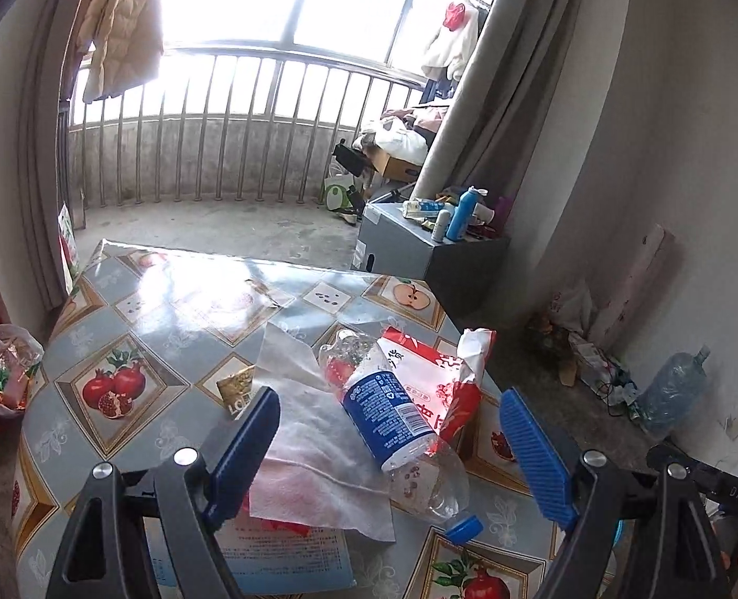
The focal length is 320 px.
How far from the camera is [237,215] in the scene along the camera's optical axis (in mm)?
1775

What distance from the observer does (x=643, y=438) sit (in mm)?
927

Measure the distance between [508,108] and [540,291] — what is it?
2.790 feet

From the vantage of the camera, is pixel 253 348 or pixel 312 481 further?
pixel 253 348

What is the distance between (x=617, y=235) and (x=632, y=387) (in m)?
0.789

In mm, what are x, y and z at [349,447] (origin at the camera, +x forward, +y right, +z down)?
(266, -19, 132)

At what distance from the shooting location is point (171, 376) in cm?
30.1

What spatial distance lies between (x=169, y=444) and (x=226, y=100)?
79.29 inches

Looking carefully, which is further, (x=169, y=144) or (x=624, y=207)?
(x=169, y=144)

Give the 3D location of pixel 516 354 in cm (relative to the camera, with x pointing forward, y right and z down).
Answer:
(124.3, 61.7, 22.9)

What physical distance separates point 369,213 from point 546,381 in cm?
97.0

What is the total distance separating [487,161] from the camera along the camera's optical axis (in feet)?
4.275

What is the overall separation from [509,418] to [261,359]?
0.779 ft

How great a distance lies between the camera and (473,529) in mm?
200

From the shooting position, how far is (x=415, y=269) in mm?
1030

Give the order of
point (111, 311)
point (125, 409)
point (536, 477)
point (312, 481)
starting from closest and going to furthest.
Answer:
point (536, 477), point (312, 481), point (125, 409), point (111, 311)

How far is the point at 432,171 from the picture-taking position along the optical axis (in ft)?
4.183

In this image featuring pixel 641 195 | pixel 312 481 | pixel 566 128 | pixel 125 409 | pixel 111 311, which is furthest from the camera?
pixel 641 195

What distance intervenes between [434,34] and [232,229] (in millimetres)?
1764

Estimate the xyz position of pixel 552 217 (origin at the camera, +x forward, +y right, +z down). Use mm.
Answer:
(1161, 760, -350)

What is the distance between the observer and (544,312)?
1.375 meters

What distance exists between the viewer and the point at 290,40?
1500 mm

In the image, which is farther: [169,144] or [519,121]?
[169,144]
